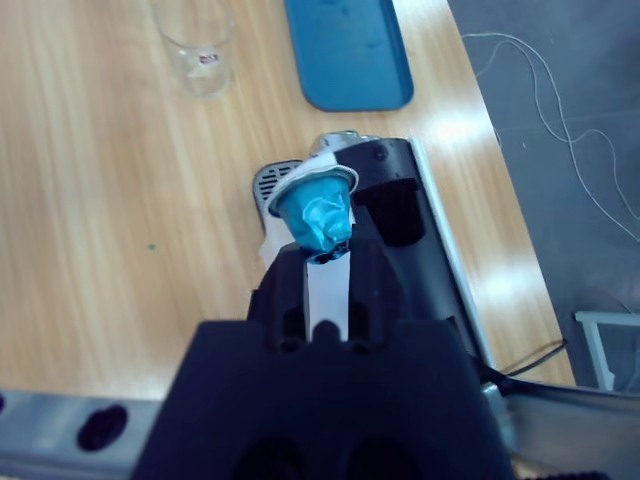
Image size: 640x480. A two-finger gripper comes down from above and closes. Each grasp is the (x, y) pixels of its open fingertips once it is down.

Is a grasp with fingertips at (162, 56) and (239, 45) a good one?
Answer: Yes

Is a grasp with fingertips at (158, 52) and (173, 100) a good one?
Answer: No

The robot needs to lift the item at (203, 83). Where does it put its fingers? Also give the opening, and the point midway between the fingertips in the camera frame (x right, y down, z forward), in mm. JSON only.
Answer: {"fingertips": [[159, 55], [239, 62]], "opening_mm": 78, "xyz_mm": [-131, -201, 304]}

